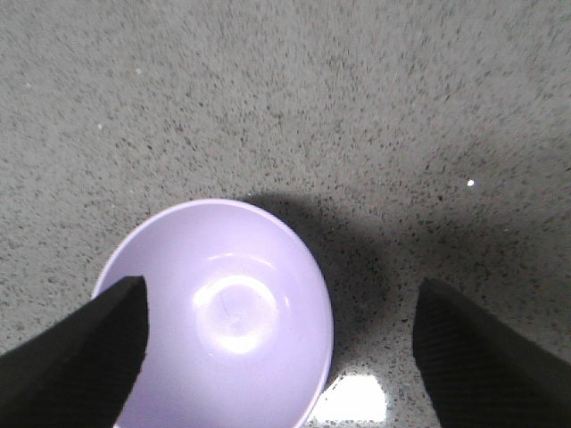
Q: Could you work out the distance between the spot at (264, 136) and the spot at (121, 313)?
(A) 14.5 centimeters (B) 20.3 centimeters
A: (B) 20.3 centimeters
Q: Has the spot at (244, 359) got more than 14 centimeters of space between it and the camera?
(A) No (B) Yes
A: (B) Yes
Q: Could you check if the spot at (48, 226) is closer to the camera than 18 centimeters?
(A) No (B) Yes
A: (A) No
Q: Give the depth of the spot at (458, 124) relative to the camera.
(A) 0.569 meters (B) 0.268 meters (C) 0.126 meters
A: (B) 0.268 meters
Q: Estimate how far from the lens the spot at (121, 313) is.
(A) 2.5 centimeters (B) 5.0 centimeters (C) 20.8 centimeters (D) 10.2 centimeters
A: (D) 10.2 centimeters
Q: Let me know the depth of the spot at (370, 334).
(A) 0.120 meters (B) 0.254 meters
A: (B) 0.254 meters
